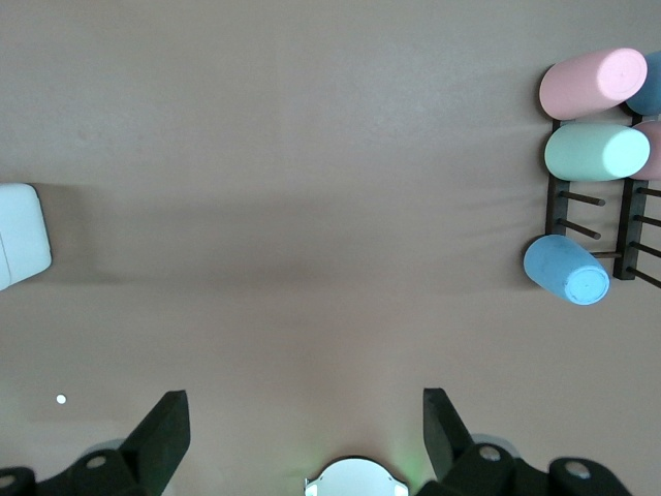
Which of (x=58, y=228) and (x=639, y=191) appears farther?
(x=58, y=228)

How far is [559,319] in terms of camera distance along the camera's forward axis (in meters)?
0.632

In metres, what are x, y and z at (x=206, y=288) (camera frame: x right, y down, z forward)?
(-0.208, 0.064, 0.654)

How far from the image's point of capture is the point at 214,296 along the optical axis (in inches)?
25.87

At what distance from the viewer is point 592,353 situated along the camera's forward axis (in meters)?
0.645

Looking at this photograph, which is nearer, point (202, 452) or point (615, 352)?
point (615, 352)

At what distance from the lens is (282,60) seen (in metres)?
0.551

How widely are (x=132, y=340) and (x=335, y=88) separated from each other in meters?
0.536

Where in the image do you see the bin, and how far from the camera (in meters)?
(20,236), 0.576 meters

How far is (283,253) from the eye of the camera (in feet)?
2.073

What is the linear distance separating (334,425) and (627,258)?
54.3 cm

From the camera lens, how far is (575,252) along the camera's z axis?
20.28 inches

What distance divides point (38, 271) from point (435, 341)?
0.639 metres

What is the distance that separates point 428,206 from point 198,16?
41.6 centimetres

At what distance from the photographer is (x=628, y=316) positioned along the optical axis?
624 mm

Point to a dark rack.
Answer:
(626, 233)

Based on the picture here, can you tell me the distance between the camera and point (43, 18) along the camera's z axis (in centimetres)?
55.2

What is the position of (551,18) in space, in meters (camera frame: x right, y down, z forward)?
(0.284, -0.302, 0.516)

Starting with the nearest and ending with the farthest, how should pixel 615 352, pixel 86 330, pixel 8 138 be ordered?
1. pixel 8 138
2. pixel 615 352
3. pixel 86 330
